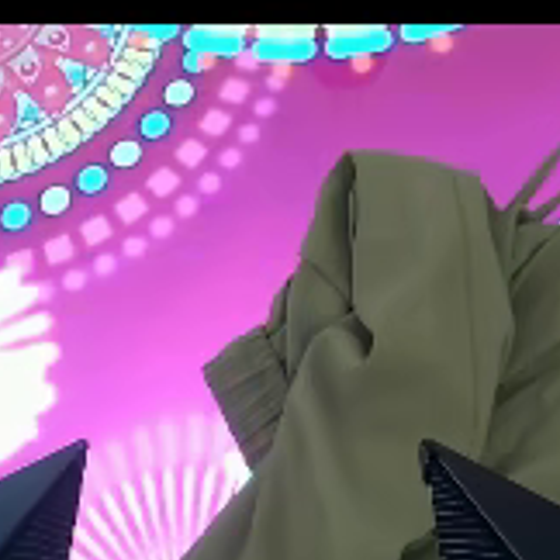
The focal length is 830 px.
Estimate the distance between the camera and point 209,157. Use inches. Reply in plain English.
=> The image puts point 209,157 at a depth of 25.7 inches.
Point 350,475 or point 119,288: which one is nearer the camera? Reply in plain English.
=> Of point 350,475 and point 119,288, the one in front from the camera's view is point 350,475.
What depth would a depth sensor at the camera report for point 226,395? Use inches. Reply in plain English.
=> The camera is separated from point 226,395 by 22.3 inches.
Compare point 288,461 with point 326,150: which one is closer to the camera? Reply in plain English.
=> Of point 288,461 and point 326,150, the camera is closer to point 288,461.
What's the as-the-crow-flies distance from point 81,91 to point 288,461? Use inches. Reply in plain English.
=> distance from point 81,91 to point 288,461 is roughly 14.9 inches
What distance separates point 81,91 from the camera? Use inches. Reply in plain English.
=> The depth of point 81,91 is 27.6 inches.
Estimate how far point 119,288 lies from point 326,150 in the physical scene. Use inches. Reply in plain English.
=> Point 119,288 lies at a distance from point 326,150 of about 7.4 inches.
